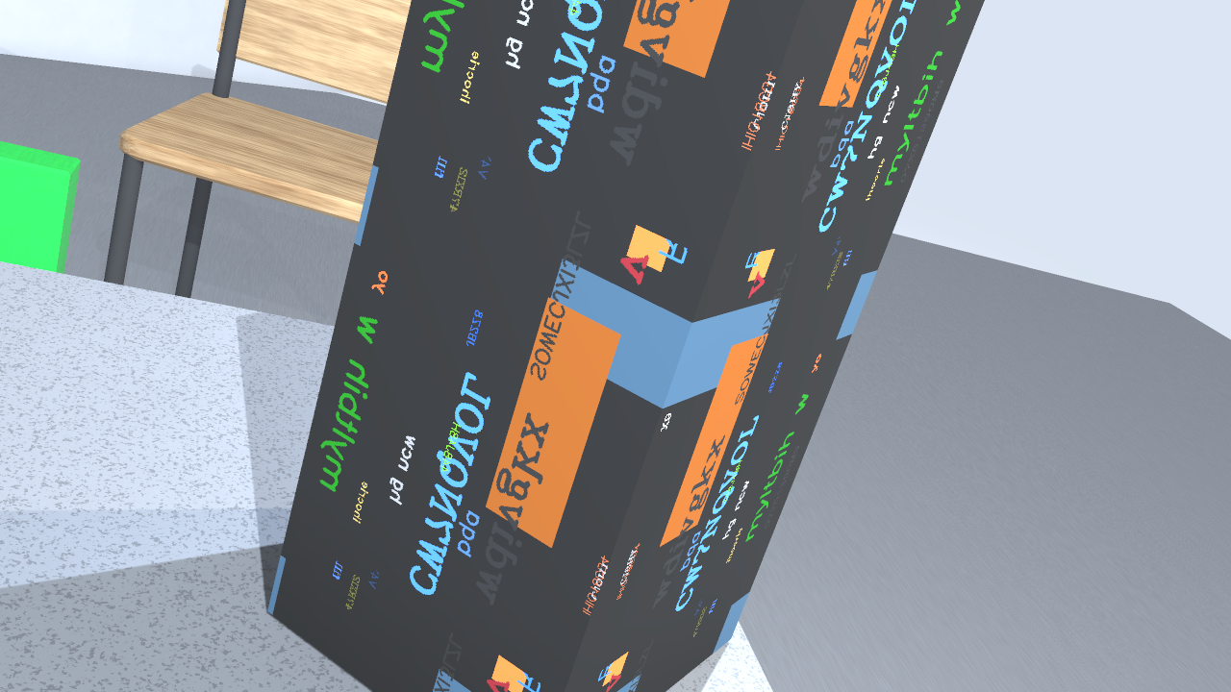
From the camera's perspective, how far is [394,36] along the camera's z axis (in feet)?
6.750

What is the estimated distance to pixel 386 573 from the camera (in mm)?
246

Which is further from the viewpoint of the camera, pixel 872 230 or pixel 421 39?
pixel 872 230

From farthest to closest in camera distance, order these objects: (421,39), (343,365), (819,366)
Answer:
(819,366)
(343,365)
(421,39)

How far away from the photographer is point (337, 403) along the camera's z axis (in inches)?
9.70

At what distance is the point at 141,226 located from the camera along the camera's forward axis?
2693 millimetres

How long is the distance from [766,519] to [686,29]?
13.8cm

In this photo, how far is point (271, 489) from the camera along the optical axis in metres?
0.315

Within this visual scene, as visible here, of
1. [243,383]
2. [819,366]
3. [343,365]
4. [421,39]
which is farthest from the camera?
[243,383]

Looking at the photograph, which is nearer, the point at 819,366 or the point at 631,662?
the point at 631,662

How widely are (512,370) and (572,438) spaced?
1.7 cm

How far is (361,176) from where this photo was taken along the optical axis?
6.214 feet

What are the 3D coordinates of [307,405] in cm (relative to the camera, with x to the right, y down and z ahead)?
(-9.3, 1.8, 36.5)

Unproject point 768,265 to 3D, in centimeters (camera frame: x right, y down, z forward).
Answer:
(2.8, -1.5, 21.9)

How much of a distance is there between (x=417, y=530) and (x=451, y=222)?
2.46 inches

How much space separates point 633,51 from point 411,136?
0.165 feet

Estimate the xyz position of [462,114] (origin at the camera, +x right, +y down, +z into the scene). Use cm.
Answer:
(-2.8, -4.2, 21.9)

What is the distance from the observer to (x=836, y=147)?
22.1 cm

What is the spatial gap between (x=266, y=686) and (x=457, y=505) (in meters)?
0.058

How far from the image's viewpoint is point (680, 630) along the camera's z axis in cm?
27.2

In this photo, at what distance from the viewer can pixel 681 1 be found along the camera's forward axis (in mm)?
193
